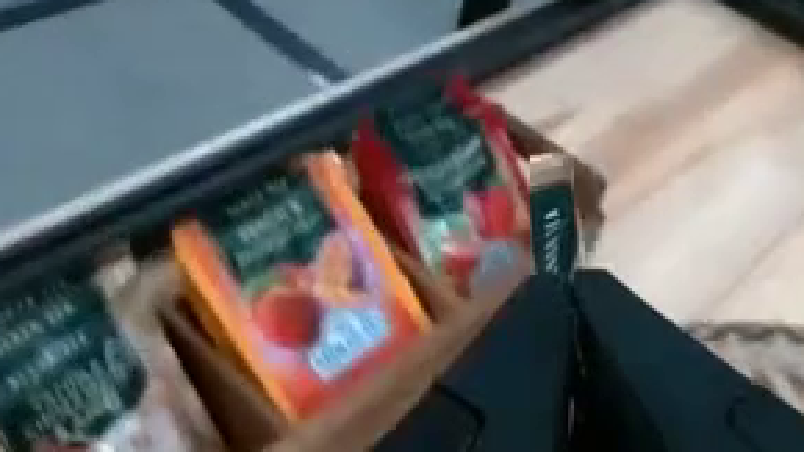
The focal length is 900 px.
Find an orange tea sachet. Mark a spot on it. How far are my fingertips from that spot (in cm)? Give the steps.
Where the fingertips would meet: pixel (573, 319), depth ~ 11.0 cm
Orange tea sachet: pixel (303, 300), depth ~ 29.3 cm
Ahead = object depth - fingertip depth = 29.3 - 11.0 = 18.3 cm
Right of the fingertips ~ -7.1 cm
Down from the fingertips ~ 2.6 cm
Total distance = sqrt(ahead**2 + right**2 + down**2) = sqrt(18.3**2 + (-7.1)**2 + 2.6**2) = 19.8 cm
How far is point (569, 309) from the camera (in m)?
0.094
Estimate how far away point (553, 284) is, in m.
0.103
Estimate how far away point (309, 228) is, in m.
0.305
